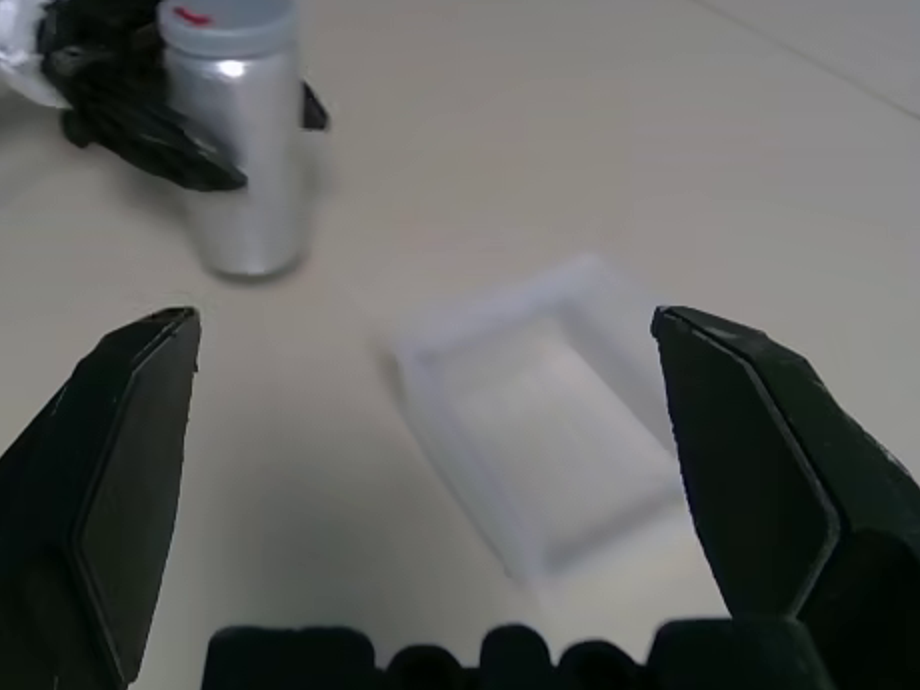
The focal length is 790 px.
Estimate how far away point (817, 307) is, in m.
0.367
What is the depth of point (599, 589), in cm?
27.1
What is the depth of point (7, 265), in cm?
39.6
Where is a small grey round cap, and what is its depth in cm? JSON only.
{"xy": [219, 19], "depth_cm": 31.8}
